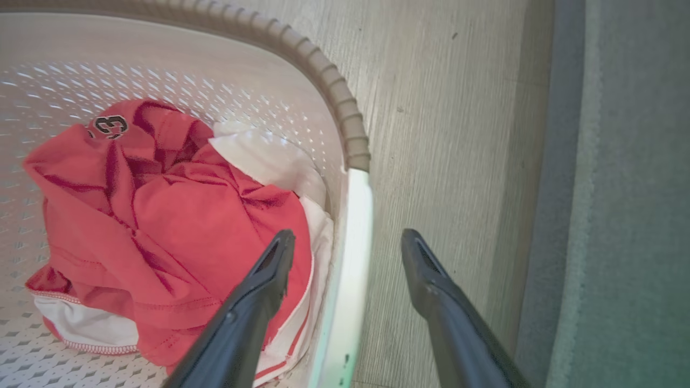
Q: Which one's nearer, the white cloth at 259,156 or the carpet at 635,188? Answer in a sentence.
A: Looking at the white cloth at 259,156 and the carpet at 635,188, the camera sits closer to the carpet.
Q: i need the depth for the red jersey at 177,215
Answer in cm. Answer in a sentence.
A: From where the picture was taken, the red jersey at 177,215 is about 18.5 cm away.
Q: Depth reading at the floor at 459,135? Answer in cm. Answer in a sentence.
A: Along the camera's viewing axis, the floor at 459,135 is 27.6 cm out.
Q: Is the spot at 537,278 set back farther from the camera than the spot at 339,345?
A: yes
Q: Need the farther of the spot at 537,137 and the spot at 537,340 from the camera. Answer in a sentence.
A: Ranking the spot at 537,137 and the spot at 537,340 by depth, the farther comes out as the spot at 537,137.
Q: What's the z-distance of the spot at 98,240 from the camera? Answer in cm. Answer in a sentence.
A: Looking through the camera, the spot at 98,240 is about 16.4 cm away.
